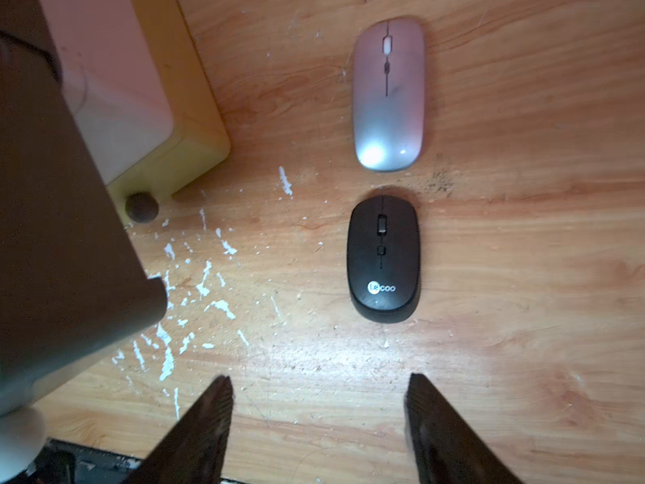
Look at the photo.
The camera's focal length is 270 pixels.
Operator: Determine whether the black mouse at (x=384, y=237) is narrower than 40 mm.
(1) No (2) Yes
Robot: 1
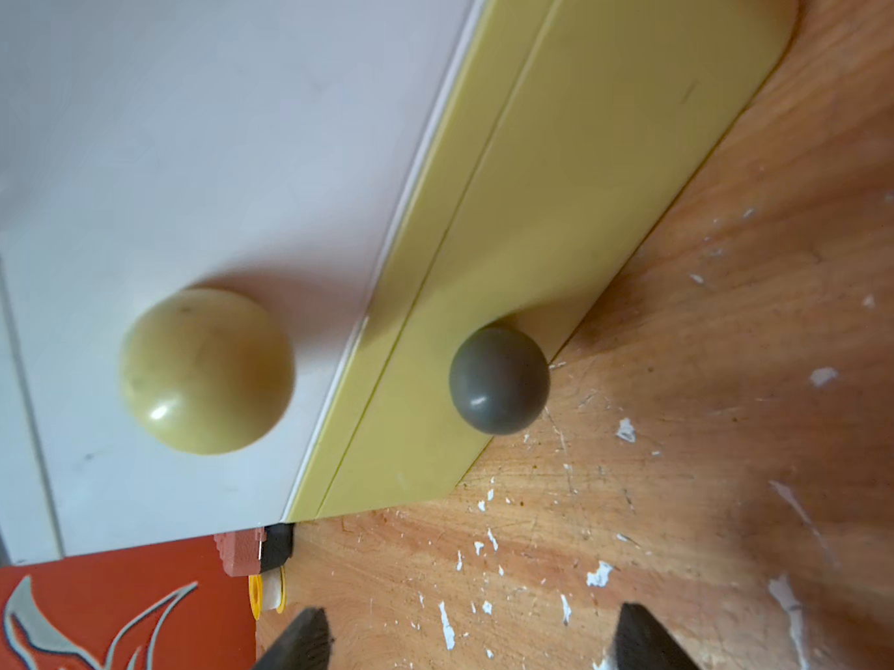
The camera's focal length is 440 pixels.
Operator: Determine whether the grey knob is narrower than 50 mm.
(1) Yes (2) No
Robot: 1
